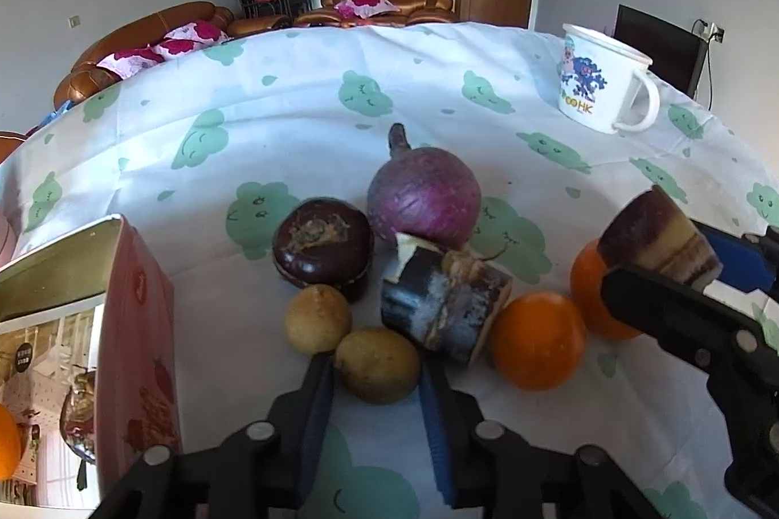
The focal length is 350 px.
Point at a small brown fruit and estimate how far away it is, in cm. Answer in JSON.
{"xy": [316, 321], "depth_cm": 11.9}
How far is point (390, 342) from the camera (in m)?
0.11
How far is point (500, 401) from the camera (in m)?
0.12
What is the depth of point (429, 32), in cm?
29.7
